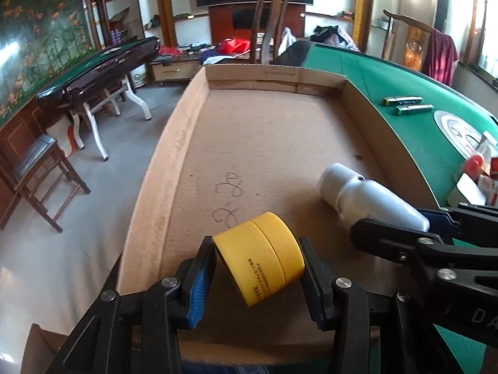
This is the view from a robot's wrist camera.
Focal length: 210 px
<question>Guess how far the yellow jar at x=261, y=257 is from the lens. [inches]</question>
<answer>around 3.5 in</answer>
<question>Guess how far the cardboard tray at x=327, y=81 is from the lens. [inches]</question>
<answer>around 10.4 in</answer>
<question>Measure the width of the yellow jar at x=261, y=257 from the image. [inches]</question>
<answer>around 1.3 in</answer>
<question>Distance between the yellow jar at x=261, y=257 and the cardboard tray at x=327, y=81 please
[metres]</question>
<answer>around 0.276 m</answer>
